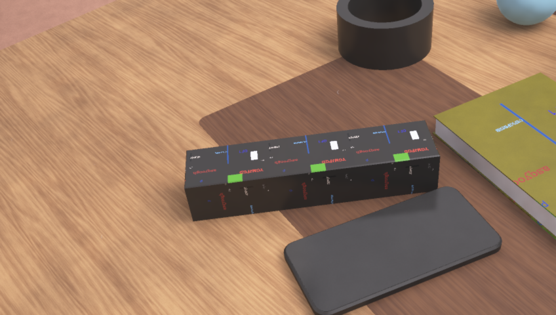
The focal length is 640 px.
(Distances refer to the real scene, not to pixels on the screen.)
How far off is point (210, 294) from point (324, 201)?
119 mm

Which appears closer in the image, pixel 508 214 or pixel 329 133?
pixel 508 214

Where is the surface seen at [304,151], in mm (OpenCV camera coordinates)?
(21, -4, 512)

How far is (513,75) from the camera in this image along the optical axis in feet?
2.059

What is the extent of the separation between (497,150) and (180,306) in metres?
0.277

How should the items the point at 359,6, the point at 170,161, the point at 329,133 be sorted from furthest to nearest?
the point at 359,6, the point at 170,161, the point at 329,133

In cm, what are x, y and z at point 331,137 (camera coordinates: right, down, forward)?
(4.4, -1.6, 52.2)

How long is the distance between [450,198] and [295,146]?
12.8 cm

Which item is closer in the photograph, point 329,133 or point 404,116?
point 329,133

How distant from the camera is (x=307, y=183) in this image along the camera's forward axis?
50.1 cm

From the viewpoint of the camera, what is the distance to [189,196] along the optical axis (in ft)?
1.641

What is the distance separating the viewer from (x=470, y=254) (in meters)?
0.454

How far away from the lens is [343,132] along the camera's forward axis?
1.724ft

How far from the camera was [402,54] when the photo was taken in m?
0.647

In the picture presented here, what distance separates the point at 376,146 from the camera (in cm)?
50.9

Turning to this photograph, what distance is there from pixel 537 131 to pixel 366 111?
0.153 m

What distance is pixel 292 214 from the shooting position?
0.513m

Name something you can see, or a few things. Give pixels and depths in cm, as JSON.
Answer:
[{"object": "box", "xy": [311, 170], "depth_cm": 49.4}, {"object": "phone", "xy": [389, 251], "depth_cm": 46.4}]
